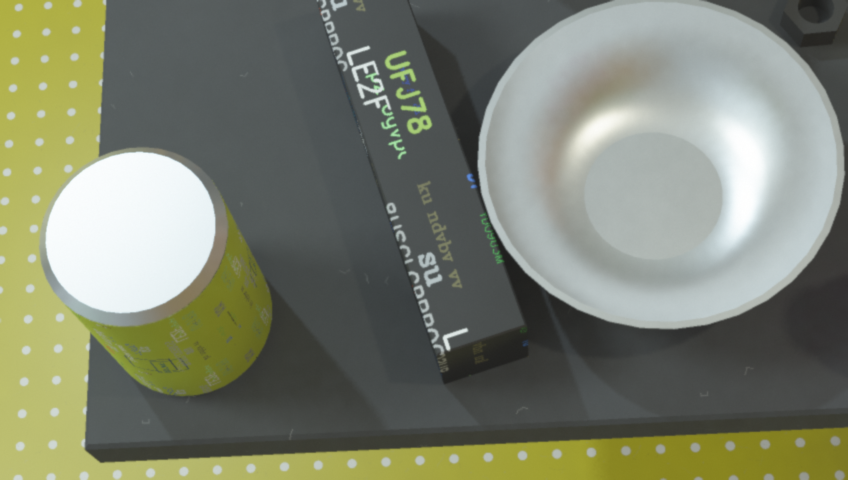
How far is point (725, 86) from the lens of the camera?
705mm

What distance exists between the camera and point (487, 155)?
2.204 feet

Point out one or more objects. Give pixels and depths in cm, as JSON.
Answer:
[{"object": "box", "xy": [426, 187], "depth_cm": 66.9}]

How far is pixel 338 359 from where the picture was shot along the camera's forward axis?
2.271 ft

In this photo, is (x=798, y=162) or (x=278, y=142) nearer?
(x=798, y=162)

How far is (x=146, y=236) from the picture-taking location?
601mm

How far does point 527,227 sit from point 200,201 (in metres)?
0.155

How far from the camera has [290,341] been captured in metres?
0.697

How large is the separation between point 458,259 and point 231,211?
124 millimetres

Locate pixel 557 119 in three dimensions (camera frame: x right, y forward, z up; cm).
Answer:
(6.0, 70.9, 5.5)

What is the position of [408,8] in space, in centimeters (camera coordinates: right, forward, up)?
(-0.7, 70.0, 10.3)

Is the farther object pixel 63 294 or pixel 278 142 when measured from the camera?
pixel 278 142

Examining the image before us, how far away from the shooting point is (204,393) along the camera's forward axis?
68.7 centimetres

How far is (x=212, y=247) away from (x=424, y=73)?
144 millimetres

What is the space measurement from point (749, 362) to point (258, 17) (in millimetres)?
284

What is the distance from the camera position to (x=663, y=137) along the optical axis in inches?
28.08

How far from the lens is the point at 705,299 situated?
67.0cm

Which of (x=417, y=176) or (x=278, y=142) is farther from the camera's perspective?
(x=278, y=142)
